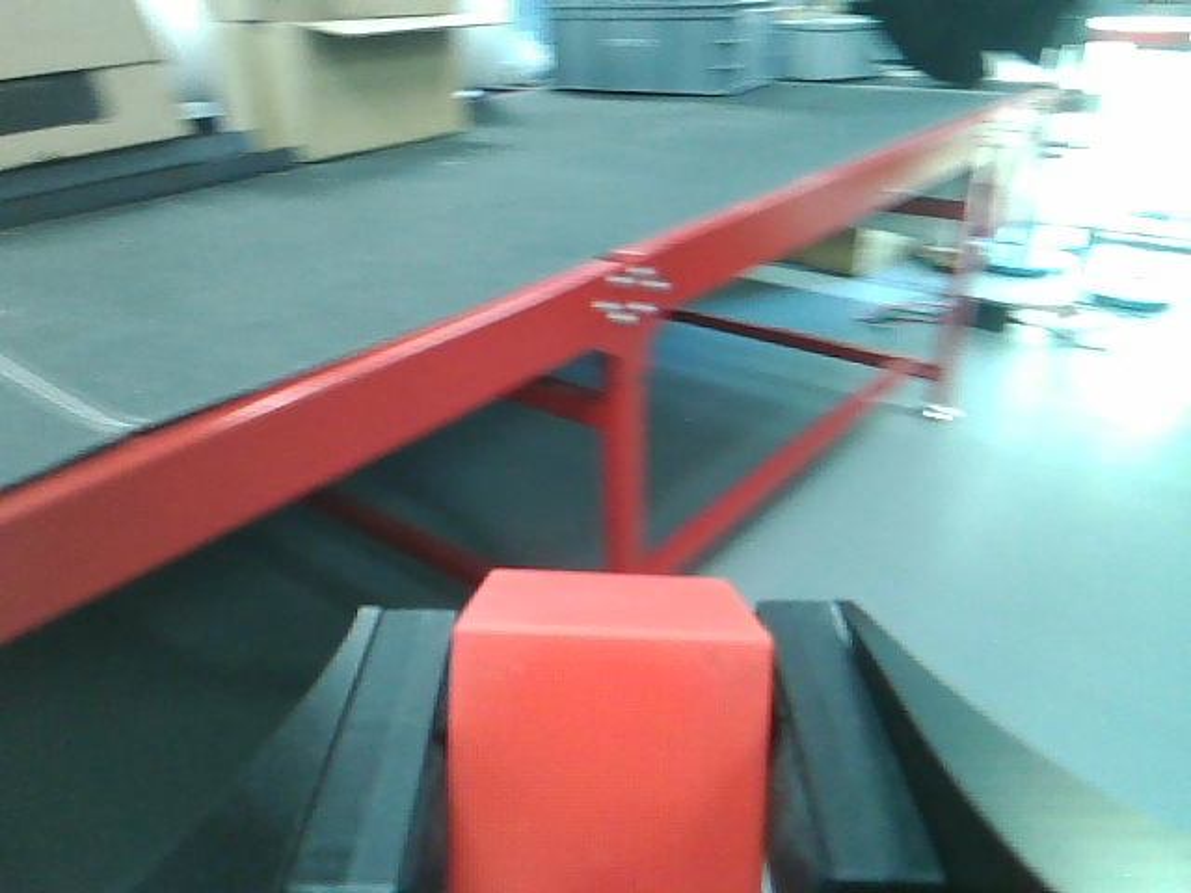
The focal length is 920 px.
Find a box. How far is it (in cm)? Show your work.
Pixel: (317, 88)
Endpoints: (223, 93), (457, 84)
Apparent size = √((457 - 223)² + (93 - 84)²) = 234 px
Actual size ≈ 44.6 cm
Depth = focal length × actual size / apparent size = 920 × 44.6 / 234 = 175.4 cm
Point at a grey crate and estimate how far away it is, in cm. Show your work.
Pixel: (622, 47)
Endpoints: (555, 48), (769, 48)
Apparent size = 769 - 555 = 214 px
Actual size ≈ 57.1 cm
Depth = focal length × actual size / apparent size = 920 × 57.1 / 214 = 245.5 cm
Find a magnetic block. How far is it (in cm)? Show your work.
Pixel: (609, 702)
Endpoints: (449, 732), (767, 732)
Apparent size = 767 - 449 = 318 px
Actual size ≈ 3.4 cm
Depth = focal length × actual size / apparent size = 920 × 3.4 / 318 = 9.8 cm
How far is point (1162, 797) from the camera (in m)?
1.275
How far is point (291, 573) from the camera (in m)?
1.840
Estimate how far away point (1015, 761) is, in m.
0.080
